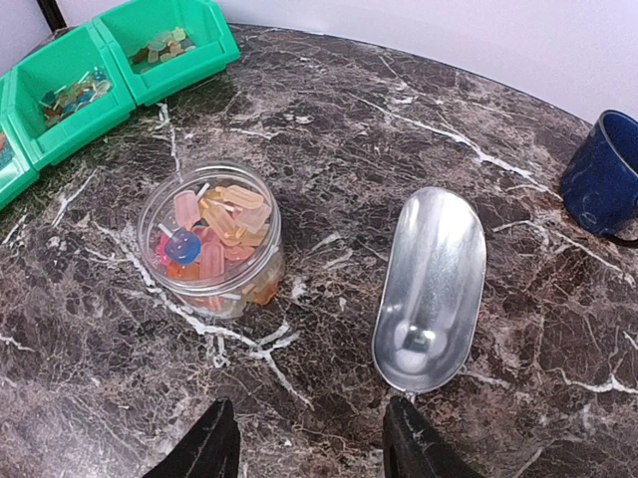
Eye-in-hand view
**Swiping on a touchscreen showing this image from the jar straight over to the blue mug, would the swipe go left or right?
(a) left
(b) right**
(b) right

**From the middle of the image, which direction, left or right, should a sideways sweep go so that it reaches the border having never met the blue mug?
(a) right
(b) left**
(b) left

**To tow the jar closer to the centre of the photo, which side of it should the rope be tied to, left or right?
(a) left
(b) right**
(b) right

